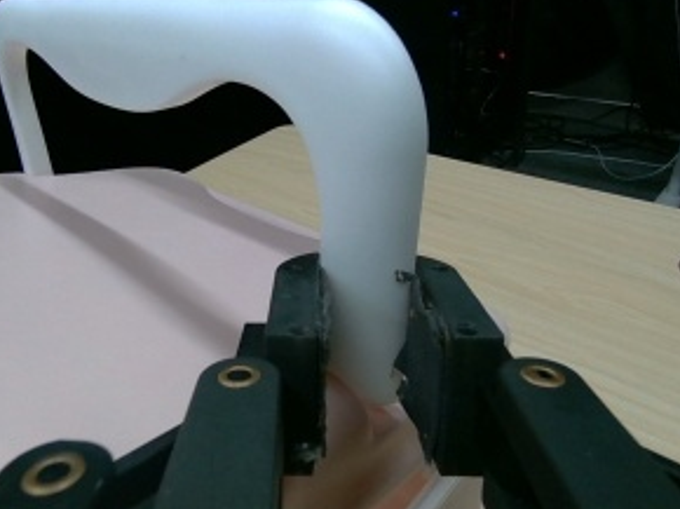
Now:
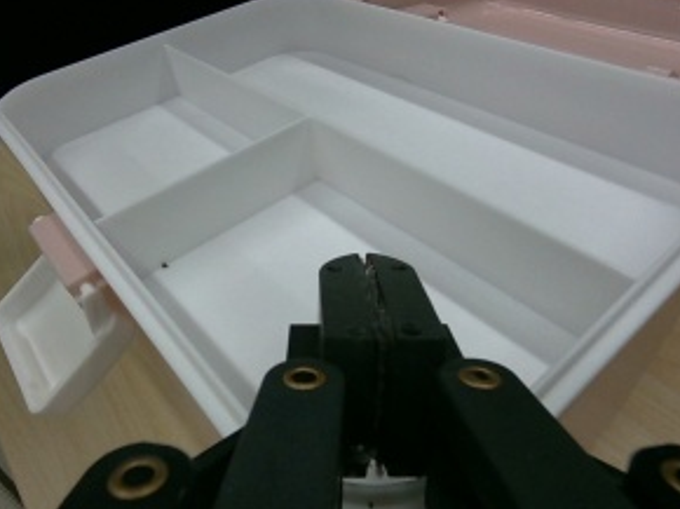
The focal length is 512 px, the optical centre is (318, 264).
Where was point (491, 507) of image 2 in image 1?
on the gripper
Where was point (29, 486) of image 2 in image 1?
out of view
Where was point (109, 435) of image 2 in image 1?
out of view
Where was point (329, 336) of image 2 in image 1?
on the gripper
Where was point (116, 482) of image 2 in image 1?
on the gripper
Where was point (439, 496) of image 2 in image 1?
on the gripper
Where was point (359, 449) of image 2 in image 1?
on the gripper
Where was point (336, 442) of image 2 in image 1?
on the gripper
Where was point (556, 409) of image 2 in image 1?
on the gripper
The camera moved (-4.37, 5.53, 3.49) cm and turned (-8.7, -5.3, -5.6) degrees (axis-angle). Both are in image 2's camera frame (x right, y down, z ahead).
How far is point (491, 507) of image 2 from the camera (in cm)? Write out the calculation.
Same point in image 1: it moves with the camera, so can't triangulate
Depth ≈ 5.5 cm
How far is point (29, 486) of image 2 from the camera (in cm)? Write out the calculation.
Same point in image 1: out of view, so can't triangulate
Depth ≈ 21.8 cm
